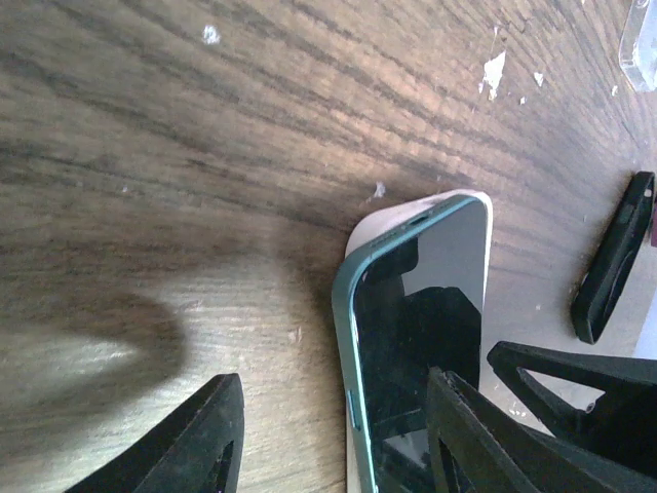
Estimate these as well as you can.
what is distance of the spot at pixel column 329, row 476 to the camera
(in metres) 0.154 metres
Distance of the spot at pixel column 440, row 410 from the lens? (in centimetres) 8.6 centimetres
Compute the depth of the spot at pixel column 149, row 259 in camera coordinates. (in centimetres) 8.8 centimetres
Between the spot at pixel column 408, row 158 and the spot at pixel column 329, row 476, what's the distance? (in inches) 4.8 inches
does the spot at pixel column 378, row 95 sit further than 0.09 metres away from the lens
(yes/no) yes
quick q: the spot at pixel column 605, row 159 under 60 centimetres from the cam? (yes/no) yes
